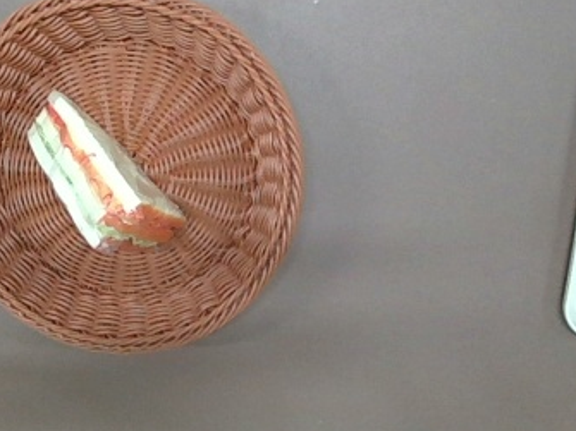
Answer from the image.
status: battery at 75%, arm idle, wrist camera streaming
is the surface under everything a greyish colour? Yes, the surface is greyish.
Estimate the distance from the camera to the sandwich at (102, 174). 47.2 cm
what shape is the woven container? It's round.
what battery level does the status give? 75%
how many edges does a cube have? A cube has 12 edges.
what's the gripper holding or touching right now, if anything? nothing visible
